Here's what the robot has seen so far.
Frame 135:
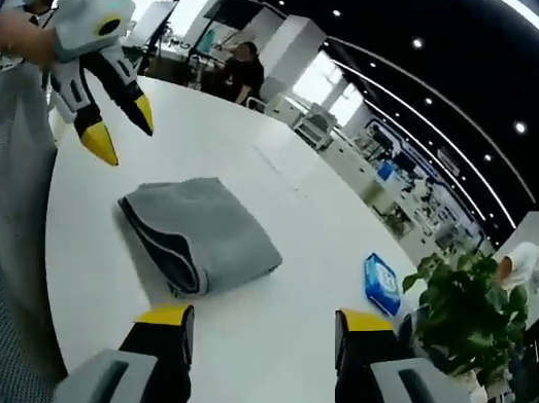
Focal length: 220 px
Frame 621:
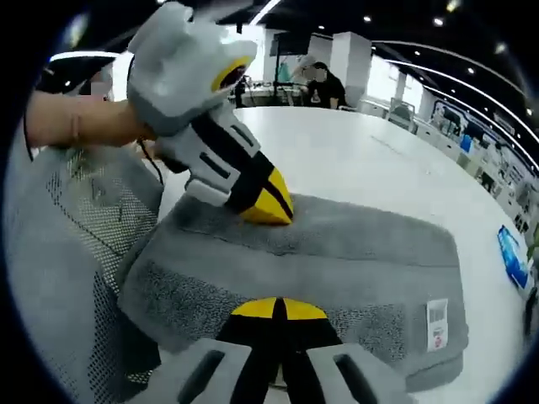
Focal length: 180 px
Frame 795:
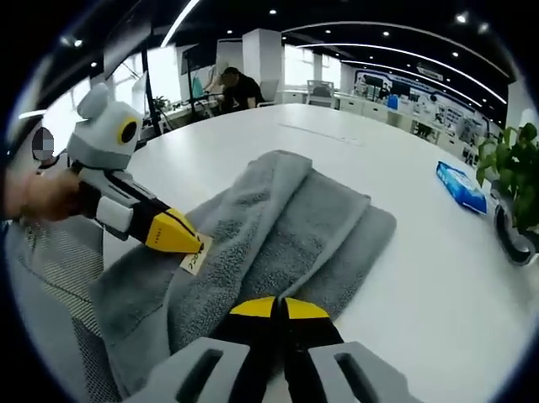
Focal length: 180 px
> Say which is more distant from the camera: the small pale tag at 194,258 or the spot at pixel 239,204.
The spot at pixel 239,204 lies farther out.
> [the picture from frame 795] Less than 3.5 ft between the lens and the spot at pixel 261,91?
No
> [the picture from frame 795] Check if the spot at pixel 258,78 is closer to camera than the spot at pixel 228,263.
No
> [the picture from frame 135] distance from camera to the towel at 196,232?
It's roughly 0.8 ft from the lens.
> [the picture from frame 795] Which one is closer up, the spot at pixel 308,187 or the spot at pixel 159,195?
Closer: the spot at pixel 308,187
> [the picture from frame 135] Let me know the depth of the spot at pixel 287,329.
That's 0.9 ft.
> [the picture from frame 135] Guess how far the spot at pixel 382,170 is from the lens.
Roughly 10.4 ft.
